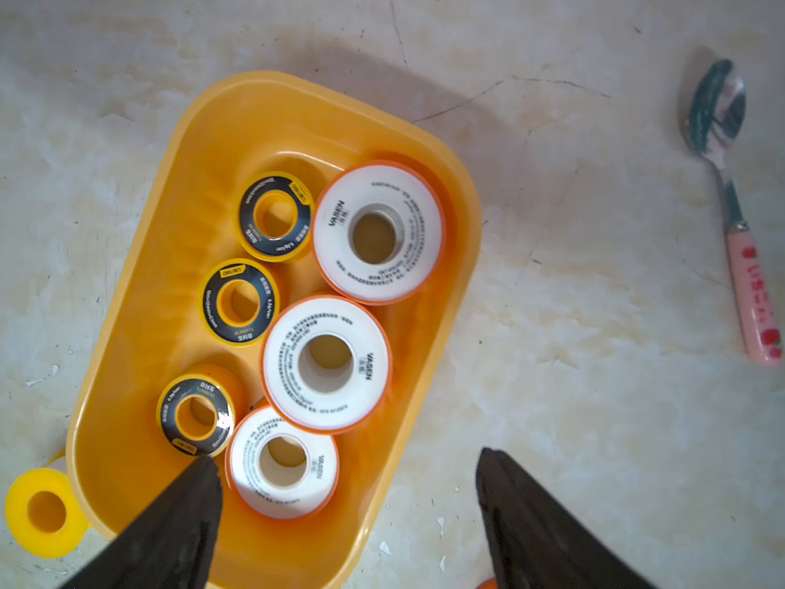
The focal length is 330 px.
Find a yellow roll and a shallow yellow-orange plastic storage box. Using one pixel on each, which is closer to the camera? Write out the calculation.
Yellow roll: pixel (48, 524), depth: about 22.2 cm
Shallow yellow-orange plastic storage box: pixel (268, 121), depth: about 19.7 cm
Comparison: 19.7 < 22.2
Closer to the camera: shallow yellow-orange plastic storage box
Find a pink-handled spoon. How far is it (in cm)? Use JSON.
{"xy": [719, 105], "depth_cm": 21.7}
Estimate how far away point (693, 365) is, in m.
0.223
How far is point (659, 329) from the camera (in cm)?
22.3
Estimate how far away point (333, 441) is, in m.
0.210
